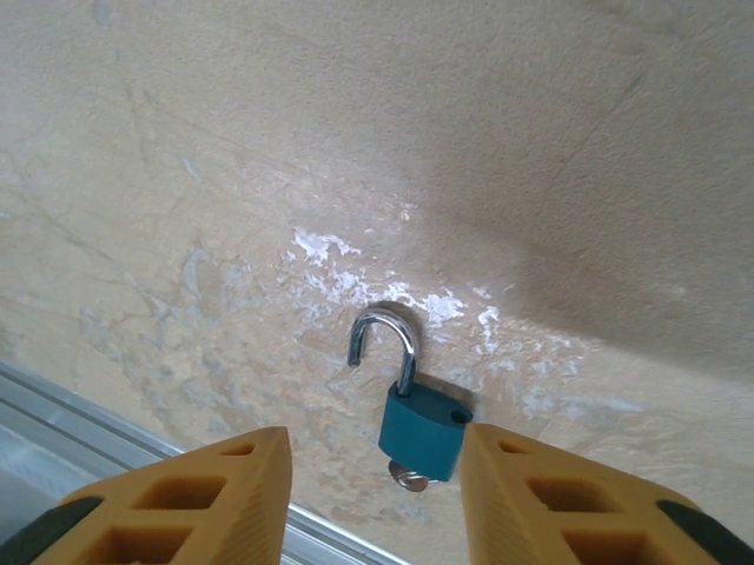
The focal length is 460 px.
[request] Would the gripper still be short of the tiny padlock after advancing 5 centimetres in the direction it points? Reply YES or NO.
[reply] NO
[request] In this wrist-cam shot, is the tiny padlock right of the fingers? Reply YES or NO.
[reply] YES
